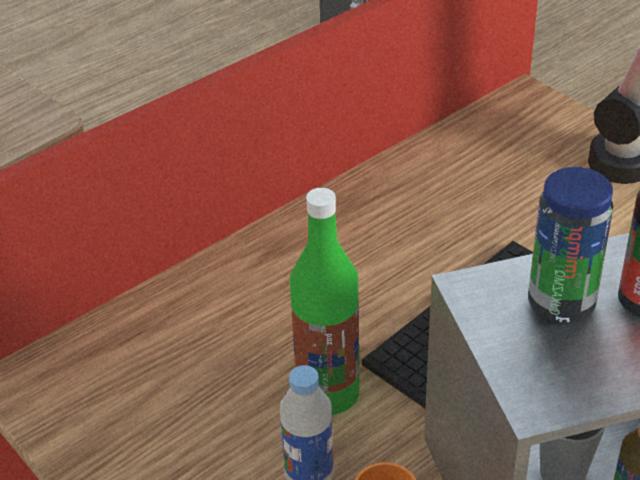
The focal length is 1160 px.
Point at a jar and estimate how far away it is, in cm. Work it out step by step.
Pixel: (570, 243)
Edge pixels: (559, 321), (581, 167)
Size in pixels = √((581 - 559)² + (321 - 167)²) = 156 px
Real size ≈ 15.2 cm
Depth = focal length · real size / size in pixels = 1160 · 15.2 / 156 = 113.0 cm
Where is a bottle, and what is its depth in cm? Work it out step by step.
Pixel: (326, 306)
Edge pixels: (291, 301), (358, 301)
Size in pixels = 358 - 291 = 67 px
Real size ≈ 7.4 cm
Depth = focal length · real size / size in pixels = 1160 · 7.4 / 67 = 128.1 cm
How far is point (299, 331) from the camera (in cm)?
129.3
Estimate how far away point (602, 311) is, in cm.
112.2
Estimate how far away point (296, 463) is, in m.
1.256
